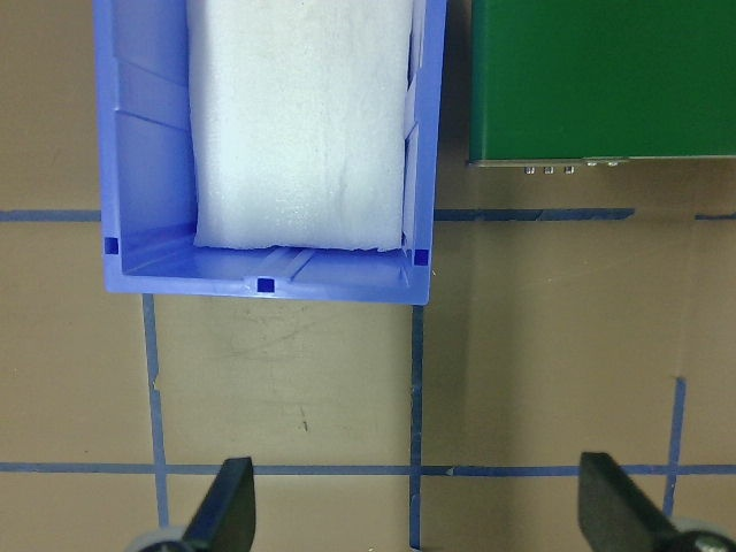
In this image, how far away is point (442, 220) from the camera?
459mm

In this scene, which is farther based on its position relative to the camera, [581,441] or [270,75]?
[581,441]

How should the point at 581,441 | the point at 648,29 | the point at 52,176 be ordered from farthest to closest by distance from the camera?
the point at 581,441
the point at 52,176
the point at 648,29

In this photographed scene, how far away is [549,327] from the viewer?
47.4 cm

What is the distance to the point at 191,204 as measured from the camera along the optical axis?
42.7 centimetres

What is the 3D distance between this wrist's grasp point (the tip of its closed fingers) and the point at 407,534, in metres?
0.40

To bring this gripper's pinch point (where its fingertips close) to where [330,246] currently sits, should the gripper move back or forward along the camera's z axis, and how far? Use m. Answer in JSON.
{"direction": "forward", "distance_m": 0.269}

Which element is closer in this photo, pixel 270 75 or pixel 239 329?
pixel 270 75

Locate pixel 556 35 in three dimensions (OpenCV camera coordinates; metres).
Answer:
(0.127, -0.167, 0.365)

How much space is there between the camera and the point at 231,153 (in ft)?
1.37

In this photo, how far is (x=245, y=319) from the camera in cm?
47.6

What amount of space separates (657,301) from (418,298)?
0.26m

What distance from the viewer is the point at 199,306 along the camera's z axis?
47.5cm

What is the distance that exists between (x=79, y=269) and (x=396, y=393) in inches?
11.89

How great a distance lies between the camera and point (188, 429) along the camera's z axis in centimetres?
49.5

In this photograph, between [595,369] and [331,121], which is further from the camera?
[595,369]

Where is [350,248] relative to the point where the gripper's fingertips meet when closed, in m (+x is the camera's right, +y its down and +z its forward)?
(-0.029, -0.081, 0.270)

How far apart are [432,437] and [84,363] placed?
326 millimetres

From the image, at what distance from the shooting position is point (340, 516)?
0.51 metres

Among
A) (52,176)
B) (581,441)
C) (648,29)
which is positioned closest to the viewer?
(648,29)

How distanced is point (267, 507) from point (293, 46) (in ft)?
1.34

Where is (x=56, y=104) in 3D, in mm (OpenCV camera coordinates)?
(-263, -146, 446)

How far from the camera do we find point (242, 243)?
1.407 ft

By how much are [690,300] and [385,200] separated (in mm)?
285

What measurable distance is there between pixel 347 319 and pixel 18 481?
0.35m

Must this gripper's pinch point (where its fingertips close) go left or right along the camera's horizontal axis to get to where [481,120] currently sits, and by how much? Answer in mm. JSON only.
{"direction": "right", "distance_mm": 66}

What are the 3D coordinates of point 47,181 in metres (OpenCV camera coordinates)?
(-0.278, -0.083, 0.457)
